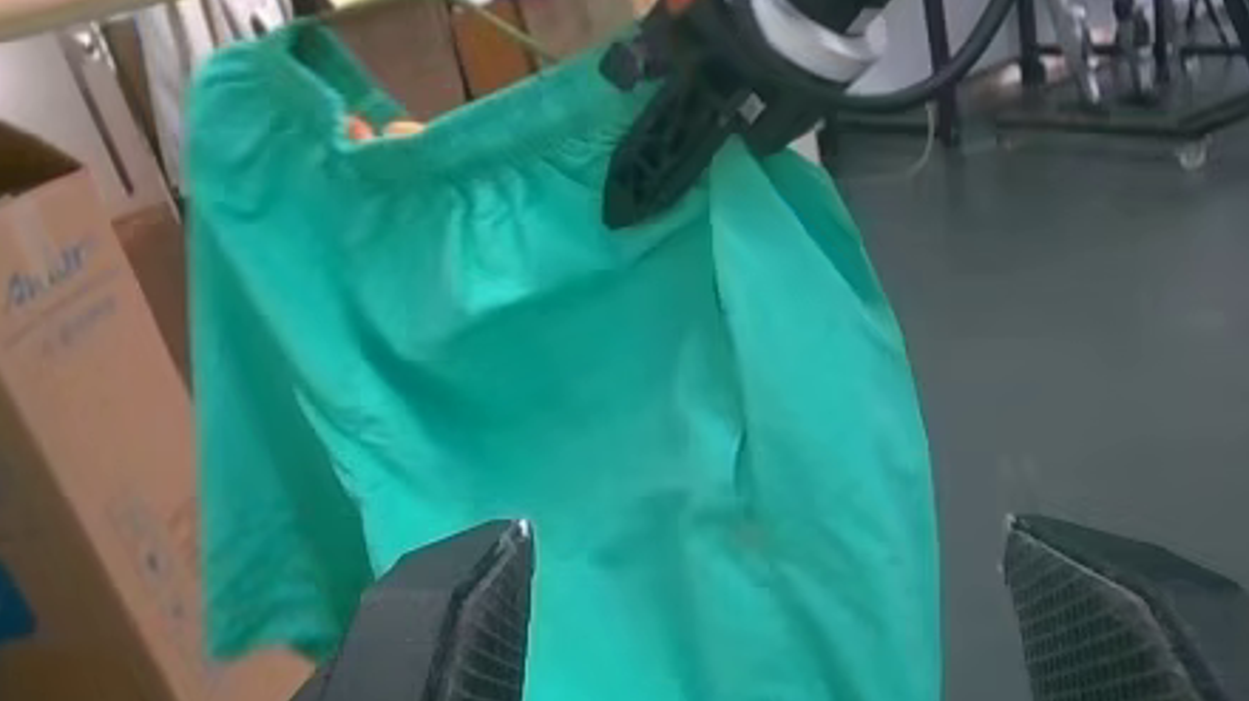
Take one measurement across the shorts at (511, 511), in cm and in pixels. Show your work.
True size ≈ 26.6 cm
Opposite edges: (203, 523), (935, 496)
Size in pixels = √((935 − 203)² + (523 − 496)²) = 732 px
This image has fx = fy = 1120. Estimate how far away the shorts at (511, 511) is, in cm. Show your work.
Depth = focal length × true size / size in pixels = 1120 × 26.6 / 732 = 40.7 cm
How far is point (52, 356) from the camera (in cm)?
101.6
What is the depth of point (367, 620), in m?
0.078
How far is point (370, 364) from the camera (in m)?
0.400
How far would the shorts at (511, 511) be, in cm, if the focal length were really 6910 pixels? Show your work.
Depth = focal length × true size / size in pixels = 6910 × 26.6 / 732 = 251.1 cm
